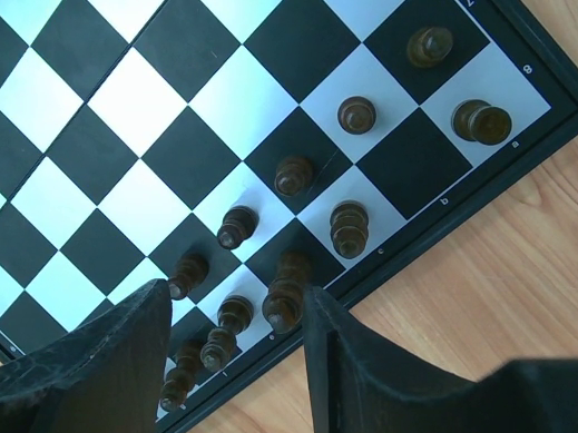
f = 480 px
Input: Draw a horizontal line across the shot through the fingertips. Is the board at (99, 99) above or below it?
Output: Above.
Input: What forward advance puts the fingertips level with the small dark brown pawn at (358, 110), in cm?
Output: 6.8 centimetres.
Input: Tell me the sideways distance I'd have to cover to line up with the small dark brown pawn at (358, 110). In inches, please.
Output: Right 1.8 inches.
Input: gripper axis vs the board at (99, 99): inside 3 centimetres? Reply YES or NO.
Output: NO.
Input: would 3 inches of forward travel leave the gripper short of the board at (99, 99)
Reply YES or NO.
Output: YES.
